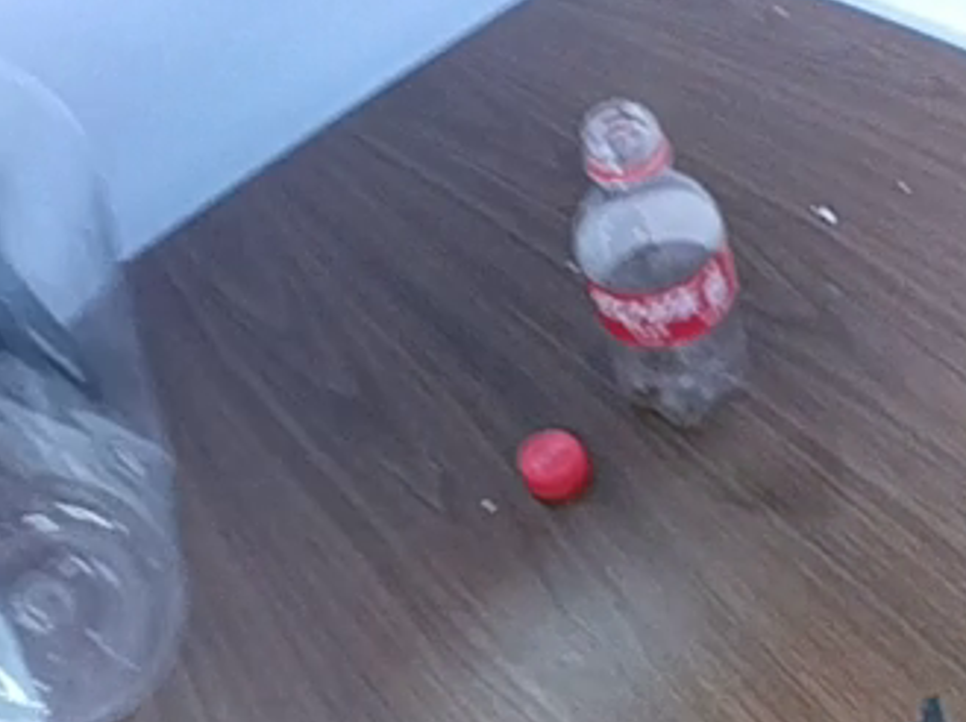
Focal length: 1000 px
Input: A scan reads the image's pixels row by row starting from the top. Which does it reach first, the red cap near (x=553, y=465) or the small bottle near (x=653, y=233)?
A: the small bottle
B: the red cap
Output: A
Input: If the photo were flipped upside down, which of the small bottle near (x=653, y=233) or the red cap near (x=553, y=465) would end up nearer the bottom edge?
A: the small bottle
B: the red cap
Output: A
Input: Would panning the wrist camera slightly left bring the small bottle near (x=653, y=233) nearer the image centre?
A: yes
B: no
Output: B
